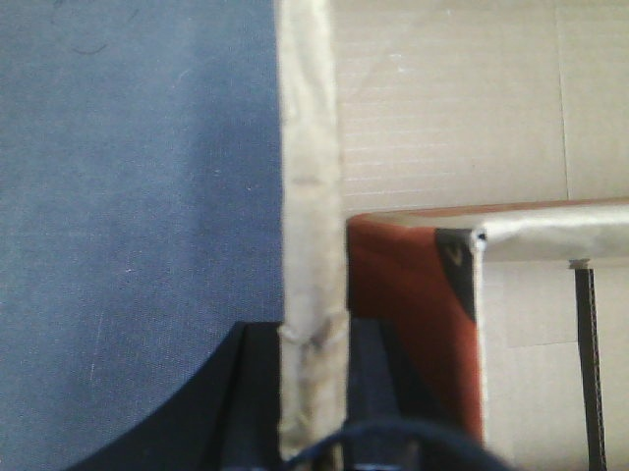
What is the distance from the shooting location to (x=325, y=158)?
0.08m

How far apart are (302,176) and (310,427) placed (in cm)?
4.1

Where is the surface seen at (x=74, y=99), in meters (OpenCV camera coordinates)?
(-0.232, -0.115, 0.499)

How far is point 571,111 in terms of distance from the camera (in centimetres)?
27.5

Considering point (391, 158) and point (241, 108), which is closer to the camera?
point (391, 158)

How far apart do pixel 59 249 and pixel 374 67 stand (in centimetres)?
31.8

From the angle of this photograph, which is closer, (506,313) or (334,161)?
(334,161)

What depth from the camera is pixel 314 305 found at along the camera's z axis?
0.276 ft

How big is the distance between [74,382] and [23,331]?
6.1cm

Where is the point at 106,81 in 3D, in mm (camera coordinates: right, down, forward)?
(-203, -136, 508)

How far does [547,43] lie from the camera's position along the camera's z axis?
10.93 inches

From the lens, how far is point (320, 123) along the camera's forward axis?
8.3 centimetres

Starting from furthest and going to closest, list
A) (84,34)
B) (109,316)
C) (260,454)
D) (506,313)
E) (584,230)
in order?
(84,34)
(109,316)
(506,313)
(584,230)
(260,454)

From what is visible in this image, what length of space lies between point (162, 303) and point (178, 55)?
26.2 cm

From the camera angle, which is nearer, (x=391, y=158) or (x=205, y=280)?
(x=391, y=158)

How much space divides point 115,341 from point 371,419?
0.37 metres

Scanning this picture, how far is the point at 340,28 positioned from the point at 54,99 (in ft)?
1.13

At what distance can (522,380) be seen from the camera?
0.23 meters

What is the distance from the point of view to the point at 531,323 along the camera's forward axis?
0.772 feet

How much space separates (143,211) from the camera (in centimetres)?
45.0

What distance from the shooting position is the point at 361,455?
0.228ft

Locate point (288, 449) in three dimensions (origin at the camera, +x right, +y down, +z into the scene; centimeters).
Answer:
(-0.2, 3.6, 7.4)

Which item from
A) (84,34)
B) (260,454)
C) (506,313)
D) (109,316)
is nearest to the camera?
(260,454)
